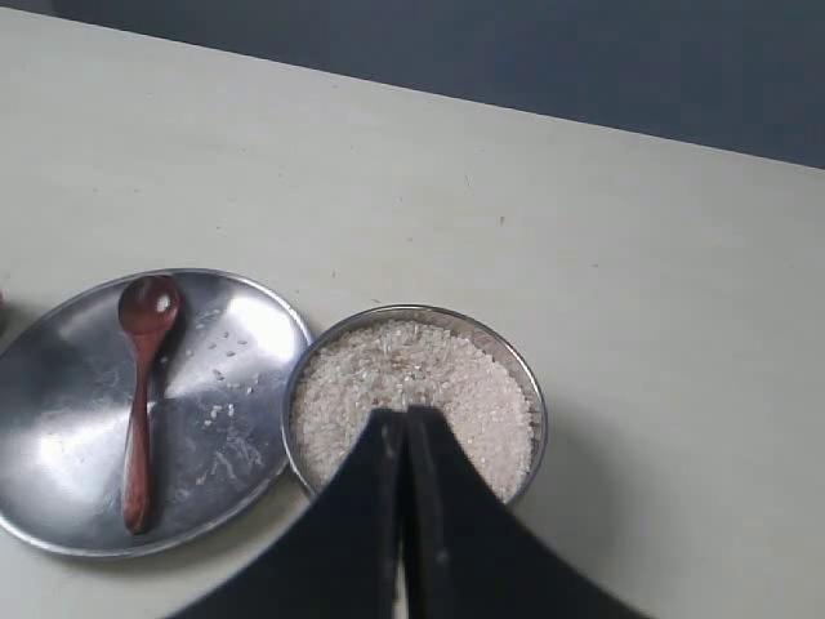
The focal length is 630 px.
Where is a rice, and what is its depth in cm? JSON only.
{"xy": [396, 364], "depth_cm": 37.1}
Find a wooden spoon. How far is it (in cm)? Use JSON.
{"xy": [150, 299], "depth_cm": 43.7}
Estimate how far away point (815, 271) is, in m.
0.518
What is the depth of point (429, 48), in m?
0.898
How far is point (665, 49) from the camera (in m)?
0.821
